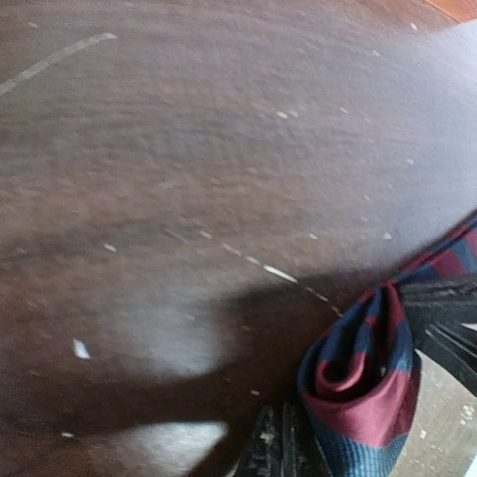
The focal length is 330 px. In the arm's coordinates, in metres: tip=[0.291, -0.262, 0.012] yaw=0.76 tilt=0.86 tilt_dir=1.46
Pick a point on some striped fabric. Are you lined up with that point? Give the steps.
Striped fabric: at (360, 373)
Spot straight below the gripper: (282, 418)
Gap right in the picture ≈ 0.012 m
Gap up in the picture ≈ 0.017 m
Picture right, in the arm's axes = (cos(yaw), sin(yaw)) = (cos(0.76), sin(0.76)) = (0.725, 0.689)
Picture up, in the arm's axes = (-sin(yaw), cos(yaw)) = (-0.689, 0.725)
Move = gap right × picture right + gap up × picture up = 0.012 × (0.725, 0.689) + 0.017 × (-0.689, 0.725) = (-0.003, 0.021) m
Goal = tip + move = (0.291, -0.262) + (-0.003, 0.021) = (0.288, -0.241) m
Length of the move = √((-0.003)² + 0.021²) = 0.021 m
Lined up (within 0.02 m)? 0.021 ≥ 0.02, so no
